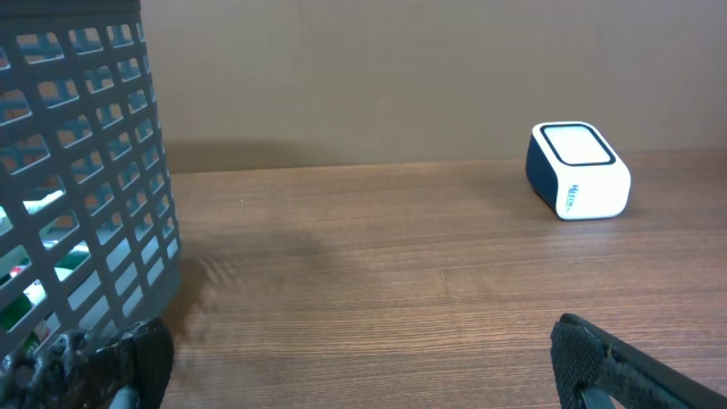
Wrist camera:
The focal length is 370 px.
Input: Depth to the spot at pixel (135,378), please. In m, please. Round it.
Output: That's 0.08 m.
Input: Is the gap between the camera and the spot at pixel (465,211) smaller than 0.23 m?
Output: No.
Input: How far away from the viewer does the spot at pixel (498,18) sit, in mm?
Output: It's roughly 527 mm from the lens.
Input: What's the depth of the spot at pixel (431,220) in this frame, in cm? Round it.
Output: About 46 cm.
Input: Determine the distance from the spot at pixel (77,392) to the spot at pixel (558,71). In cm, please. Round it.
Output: 65 cm or so.
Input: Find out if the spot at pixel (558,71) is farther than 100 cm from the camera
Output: No.
